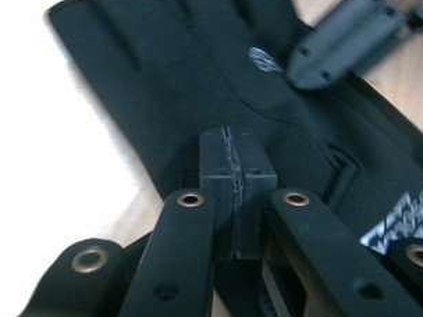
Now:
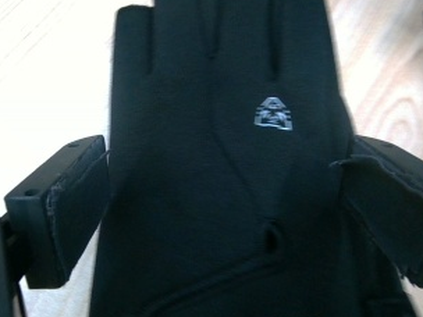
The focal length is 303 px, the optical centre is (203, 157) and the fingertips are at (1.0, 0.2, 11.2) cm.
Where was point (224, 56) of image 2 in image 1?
[200, 21]
